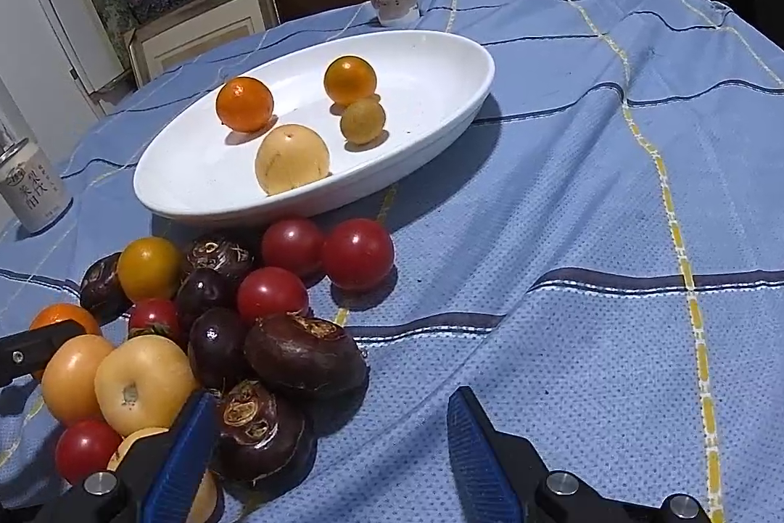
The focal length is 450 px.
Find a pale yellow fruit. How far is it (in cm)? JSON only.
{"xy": [293, 155], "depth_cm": 22.7}
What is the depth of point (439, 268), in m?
0.186
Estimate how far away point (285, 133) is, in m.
0.228
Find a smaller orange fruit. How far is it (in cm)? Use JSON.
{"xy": [244, 103], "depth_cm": 30.9}
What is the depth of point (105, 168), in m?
0.425
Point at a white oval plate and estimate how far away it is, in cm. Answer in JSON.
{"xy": [196, 172], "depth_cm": 31.3}
